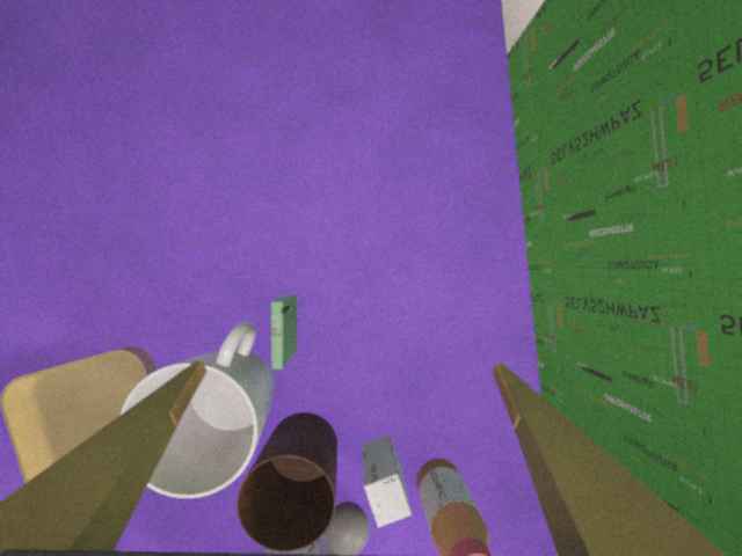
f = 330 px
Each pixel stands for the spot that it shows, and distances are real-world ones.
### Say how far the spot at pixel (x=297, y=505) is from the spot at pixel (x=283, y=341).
15 centimeters

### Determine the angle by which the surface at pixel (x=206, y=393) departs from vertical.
90 deg

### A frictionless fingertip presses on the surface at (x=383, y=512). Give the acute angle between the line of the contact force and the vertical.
0 deg

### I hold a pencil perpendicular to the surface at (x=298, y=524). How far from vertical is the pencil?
88 deg

